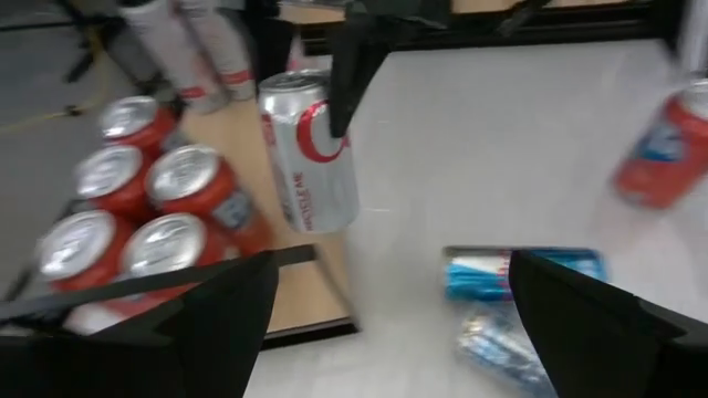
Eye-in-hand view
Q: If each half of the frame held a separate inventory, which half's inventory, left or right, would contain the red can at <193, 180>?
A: left
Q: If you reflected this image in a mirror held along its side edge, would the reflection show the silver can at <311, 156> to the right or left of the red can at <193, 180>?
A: left
